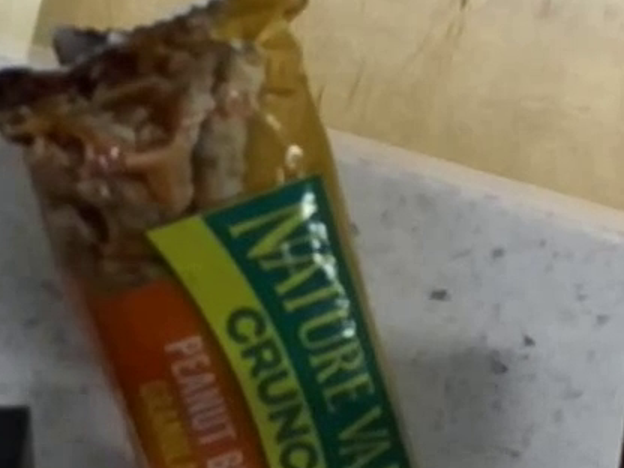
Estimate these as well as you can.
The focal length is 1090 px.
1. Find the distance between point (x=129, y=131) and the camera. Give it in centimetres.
14.8 centimetres
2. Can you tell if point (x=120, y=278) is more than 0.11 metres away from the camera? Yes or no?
yes
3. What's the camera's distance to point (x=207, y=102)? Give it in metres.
0.149 metres
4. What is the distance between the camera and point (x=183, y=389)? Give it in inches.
6.0 inches
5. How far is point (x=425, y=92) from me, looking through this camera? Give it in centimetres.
33.0 centimetres
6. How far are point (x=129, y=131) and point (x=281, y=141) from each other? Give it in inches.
0.8 inches
